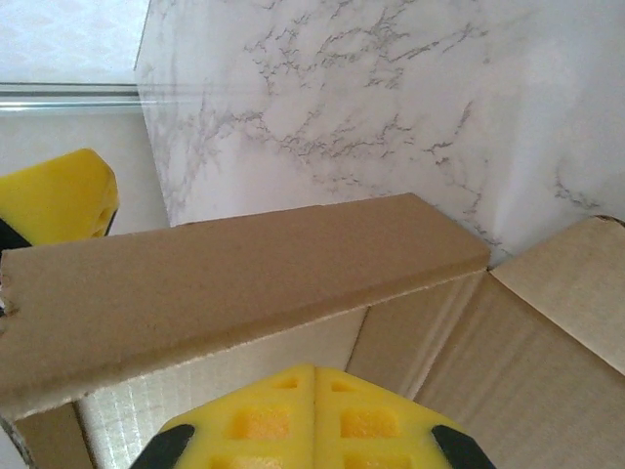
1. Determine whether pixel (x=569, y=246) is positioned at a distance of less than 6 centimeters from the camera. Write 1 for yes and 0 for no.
0
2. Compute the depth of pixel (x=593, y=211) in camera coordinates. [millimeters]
123 millimeters
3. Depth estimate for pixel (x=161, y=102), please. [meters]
0.526 meters
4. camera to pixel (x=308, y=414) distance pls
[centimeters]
6.7 centimeters
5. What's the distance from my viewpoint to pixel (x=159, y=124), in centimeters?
56.2 centimeters
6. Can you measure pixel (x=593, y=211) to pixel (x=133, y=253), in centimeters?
14.5 centimeters
